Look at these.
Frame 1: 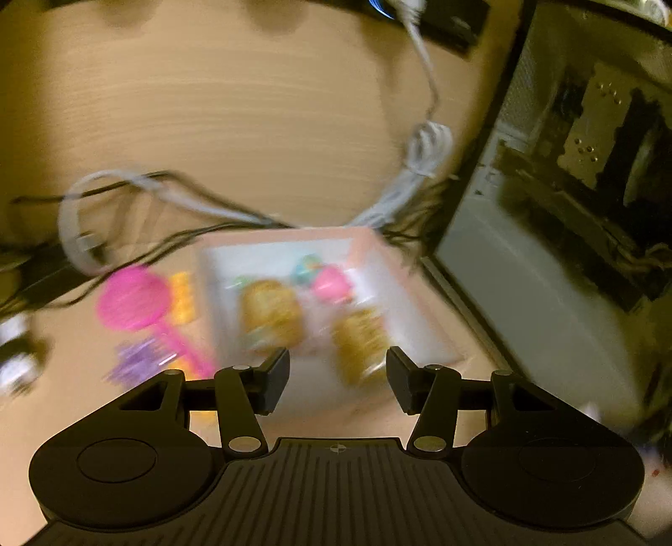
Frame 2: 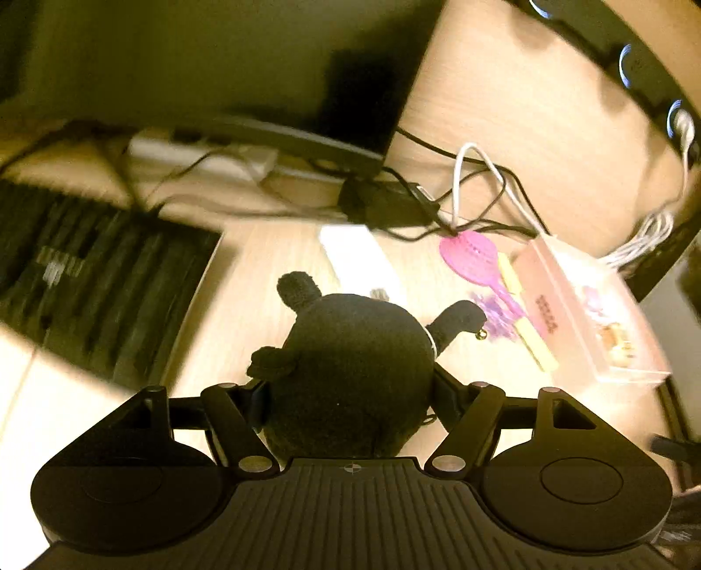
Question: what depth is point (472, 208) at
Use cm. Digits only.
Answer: 42.2

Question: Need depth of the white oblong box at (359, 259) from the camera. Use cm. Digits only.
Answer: 28.9

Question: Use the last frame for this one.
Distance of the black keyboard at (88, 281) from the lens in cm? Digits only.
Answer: 15.6

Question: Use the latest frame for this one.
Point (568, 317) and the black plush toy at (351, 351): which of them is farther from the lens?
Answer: point (568, 317)

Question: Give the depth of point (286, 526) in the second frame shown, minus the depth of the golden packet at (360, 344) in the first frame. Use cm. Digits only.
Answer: -22.9

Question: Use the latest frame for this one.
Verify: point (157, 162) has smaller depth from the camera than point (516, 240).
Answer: yep

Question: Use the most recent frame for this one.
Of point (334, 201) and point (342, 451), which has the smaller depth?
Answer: point (342, 451)

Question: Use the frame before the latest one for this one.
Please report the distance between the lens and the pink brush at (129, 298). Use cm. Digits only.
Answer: 25.1

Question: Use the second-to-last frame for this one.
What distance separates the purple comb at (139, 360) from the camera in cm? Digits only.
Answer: 23.5

